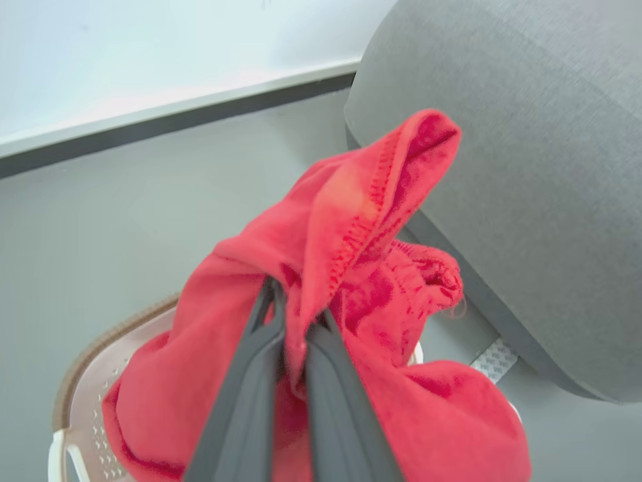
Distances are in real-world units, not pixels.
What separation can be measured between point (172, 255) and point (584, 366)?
1.778 ft

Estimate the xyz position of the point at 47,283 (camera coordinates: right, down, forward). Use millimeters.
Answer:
(-372, 57, 395)

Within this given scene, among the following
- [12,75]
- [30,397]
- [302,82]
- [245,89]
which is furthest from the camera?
[302,82]

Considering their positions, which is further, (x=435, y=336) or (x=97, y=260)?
(x=435, y=336)

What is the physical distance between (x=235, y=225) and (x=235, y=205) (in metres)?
0.042

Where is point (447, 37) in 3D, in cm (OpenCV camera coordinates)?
(14.1, -22.8, 38.6)

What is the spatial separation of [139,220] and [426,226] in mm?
437

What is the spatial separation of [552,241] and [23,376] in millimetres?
617

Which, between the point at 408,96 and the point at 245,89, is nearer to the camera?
the point at 408,96

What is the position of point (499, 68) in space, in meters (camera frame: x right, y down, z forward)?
(0.183, -0.178, 0.359)

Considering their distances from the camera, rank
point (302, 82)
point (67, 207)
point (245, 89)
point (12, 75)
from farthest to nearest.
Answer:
point (302, 82) → point (245, 89) → point (67, 207) → point (12, 75)

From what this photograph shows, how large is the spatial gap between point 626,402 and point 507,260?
0.676ft

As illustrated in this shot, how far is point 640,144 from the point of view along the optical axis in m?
0.306

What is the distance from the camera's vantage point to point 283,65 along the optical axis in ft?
2.113

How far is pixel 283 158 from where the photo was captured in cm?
63.1

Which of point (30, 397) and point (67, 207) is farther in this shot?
point (67, 207)

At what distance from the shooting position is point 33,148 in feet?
1.480

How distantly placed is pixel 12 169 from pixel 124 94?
0.703ft

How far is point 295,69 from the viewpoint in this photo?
0.672m

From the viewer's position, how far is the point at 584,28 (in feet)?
1.129

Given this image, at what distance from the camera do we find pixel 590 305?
0.356m

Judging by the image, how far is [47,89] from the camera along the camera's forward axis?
1.361ft

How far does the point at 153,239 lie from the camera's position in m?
0.472
